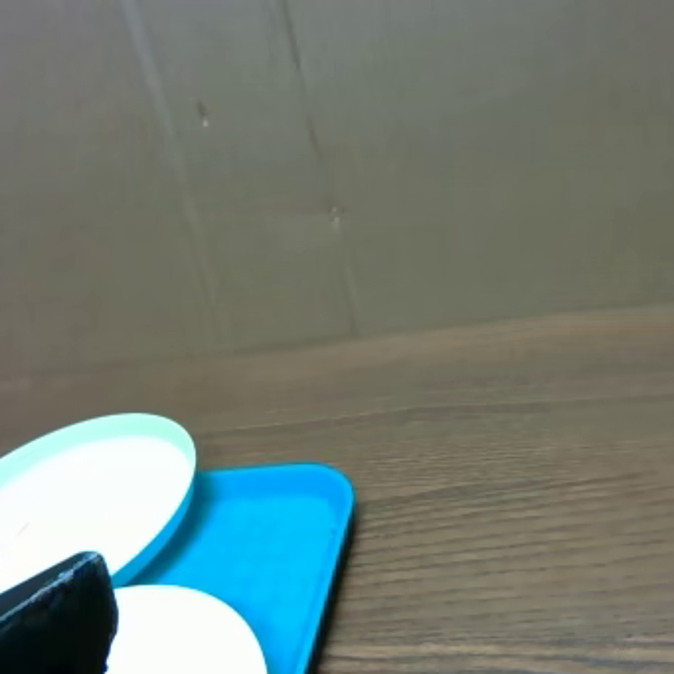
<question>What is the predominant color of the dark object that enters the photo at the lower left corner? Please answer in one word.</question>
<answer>Black</answer>
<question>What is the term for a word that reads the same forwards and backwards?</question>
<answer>A palindrome</answer>
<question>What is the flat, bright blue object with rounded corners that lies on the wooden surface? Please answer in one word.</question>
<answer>Tray</answer>
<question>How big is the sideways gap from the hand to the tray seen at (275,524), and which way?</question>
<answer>Left: 91 mm.</answer>
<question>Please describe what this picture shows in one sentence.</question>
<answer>The picture shows a blue tray on a brown wood-grain surface, with a white-centered dish with a pale green inner rim and a round white object at the lower left, part of a black object at the edge, and a plain grayish-brown surface behind.</answer>
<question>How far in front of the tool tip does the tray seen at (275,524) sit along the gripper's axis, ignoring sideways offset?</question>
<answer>Approx. 251 mm.</answer>
